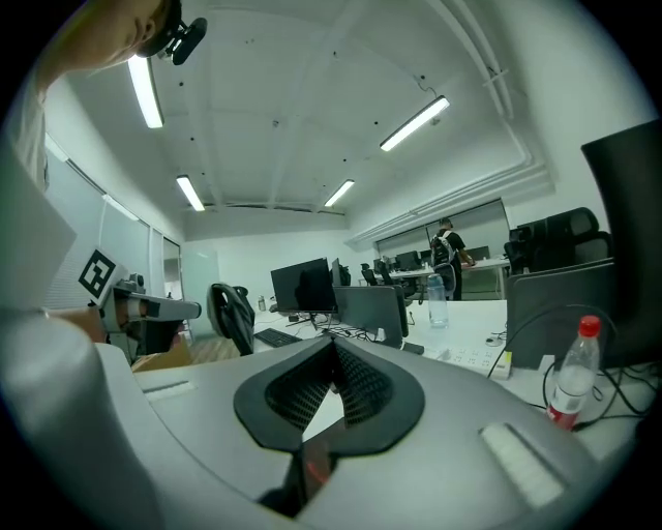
1. Please report how much more distance separates the camera from pixel (x=200, y=227) than from pixel (x=367, y=324). Report lengths in m. Format: JSON
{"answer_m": 2.55}
2. Find the distance between pixel (x=313, y=248) and pixel (x=364, y=308). Report lengths in m. Format: JSON
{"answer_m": 4.04}
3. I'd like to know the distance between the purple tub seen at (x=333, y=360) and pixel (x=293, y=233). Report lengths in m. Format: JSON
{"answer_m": null}
4. Which one is less deep in the scene, the long white desk seen at (x=470, y=329) or pixel (x=264, y=173)? Format: JSON
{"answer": "long white desk seen at (x=470, y=329)"}
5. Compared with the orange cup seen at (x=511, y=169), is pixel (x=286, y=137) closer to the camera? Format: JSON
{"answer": null}
